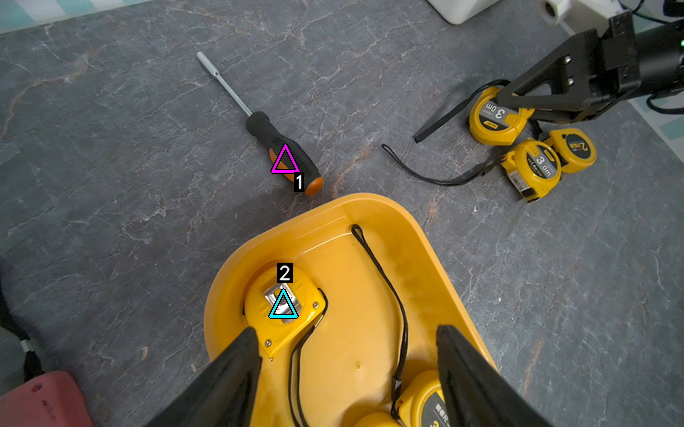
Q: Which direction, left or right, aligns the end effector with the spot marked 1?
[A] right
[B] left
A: B
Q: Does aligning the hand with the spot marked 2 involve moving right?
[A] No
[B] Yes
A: A
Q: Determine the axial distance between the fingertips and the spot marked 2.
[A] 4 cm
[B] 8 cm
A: B
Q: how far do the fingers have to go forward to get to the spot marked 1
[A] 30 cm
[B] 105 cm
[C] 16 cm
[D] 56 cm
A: C
